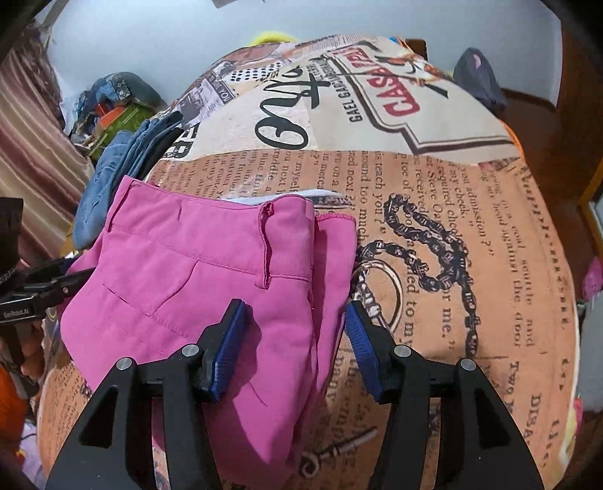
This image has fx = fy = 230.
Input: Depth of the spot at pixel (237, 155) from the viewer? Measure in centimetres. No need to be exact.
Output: 21 centimeters.
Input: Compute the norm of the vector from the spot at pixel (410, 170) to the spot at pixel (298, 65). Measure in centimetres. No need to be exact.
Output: 33 centimeters.
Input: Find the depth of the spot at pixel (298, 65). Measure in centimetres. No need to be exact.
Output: 32 centimeters.
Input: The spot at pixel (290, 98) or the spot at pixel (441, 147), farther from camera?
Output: The spot at pixel (290, 98).
